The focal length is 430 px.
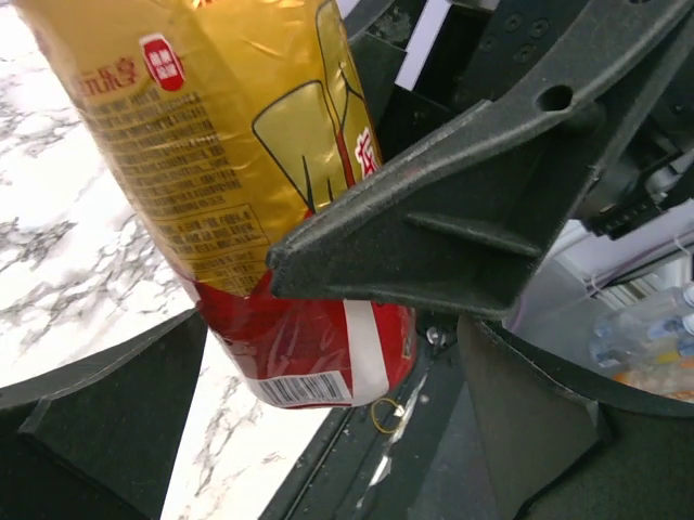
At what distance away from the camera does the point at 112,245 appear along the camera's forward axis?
0.50 m

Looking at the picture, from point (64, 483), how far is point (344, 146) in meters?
0.09

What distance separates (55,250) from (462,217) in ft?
1.66

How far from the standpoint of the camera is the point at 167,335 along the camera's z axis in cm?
11.7

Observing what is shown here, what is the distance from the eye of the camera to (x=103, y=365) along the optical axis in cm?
9.3

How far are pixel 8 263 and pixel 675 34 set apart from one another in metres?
0.56

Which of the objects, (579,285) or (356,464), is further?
(579,285)

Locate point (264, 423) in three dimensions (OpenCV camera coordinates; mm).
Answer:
(-99, 181, 486)

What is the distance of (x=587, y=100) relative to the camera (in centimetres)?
10.0

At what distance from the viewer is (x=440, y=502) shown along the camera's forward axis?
53.2cm

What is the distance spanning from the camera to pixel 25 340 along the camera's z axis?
0.42 m

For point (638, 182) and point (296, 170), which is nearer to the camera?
point (296, 170)

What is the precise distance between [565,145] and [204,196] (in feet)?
0.32

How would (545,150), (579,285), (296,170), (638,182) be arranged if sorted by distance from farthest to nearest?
1. (579,285)
2. (638,182)
3. (545,150)
4. (296,170)

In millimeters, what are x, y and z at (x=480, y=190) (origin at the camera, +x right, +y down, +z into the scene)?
(36, -21, 117)

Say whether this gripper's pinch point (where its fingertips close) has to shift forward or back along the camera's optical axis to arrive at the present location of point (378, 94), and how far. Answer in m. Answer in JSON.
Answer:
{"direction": "forward", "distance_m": 0.021}

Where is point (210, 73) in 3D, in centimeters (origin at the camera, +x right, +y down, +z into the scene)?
(-2.8, -3.9, 8.5)

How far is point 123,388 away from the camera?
0.311 feet

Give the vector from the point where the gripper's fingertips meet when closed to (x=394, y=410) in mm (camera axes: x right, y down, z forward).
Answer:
(65, 173, 414)

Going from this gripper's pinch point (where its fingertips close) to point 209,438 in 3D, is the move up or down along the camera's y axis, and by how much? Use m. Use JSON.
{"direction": "down", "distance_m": 0.168}

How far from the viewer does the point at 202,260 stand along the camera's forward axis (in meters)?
0.11

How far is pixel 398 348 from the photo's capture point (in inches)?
5.42

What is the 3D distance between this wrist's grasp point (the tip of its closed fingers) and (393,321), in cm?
2.6

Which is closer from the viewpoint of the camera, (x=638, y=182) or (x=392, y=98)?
(x=392, y=98)

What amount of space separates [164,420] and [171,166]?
0.07m

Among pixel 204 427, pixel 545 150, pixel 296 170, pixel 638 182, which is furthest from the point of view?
pixel 204 427

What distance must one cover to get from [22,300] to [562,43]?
52.4 cm
